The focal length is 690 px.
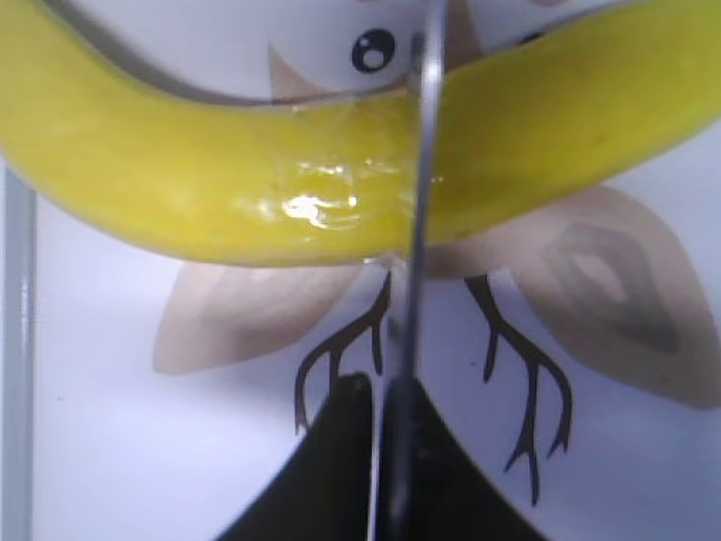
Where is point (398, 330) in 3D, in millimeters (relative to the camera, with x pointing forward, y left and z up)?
(173, -9, -15)

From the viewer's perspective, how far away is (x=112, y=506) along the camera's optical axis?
0.183 meters

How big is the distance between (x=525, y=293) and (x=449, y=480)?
92mm

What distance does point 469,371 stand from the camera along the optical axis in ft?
0.569

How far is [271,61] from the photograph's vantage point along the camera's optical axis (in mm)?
168

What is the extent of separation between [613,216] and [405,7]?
2.79 inches

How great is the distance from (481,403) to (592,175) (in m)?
0.065

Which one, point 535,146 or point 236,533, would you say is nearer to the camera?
point 236,533

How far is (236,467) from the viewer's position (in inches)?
7.07

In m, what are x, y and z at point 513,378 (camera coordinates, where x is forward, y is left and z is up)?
(0.173, -0.038, -0.027)

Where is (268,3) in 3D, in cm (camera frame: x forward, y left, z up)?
(16.7, 2.2, 6.4)

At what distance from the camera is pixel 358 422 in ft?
0.328

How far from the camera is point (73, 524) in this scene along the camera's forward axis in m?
0.184

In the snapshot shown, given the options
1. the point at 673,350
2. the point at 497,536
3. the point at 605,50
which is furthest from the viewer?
the point at 673,350

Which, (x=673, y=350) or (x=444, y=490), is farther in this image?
(x=673, y=350)

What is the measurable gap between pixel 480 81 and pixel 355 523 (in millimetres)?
90

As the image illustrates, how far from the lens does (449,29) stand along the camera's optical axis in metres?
0.164

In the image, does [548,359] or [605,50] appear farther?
[548,359]

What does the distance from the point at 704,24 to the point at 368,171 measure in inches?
2.82

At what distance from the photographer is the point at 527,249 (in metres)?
0.169

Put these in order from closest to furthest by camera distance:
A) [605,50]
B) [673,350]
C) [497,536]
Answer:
[497,536] < [605,50] < [673,350]

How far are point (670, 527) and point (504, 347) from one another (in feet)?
0.197

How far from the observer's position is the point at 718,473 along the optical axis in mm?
173
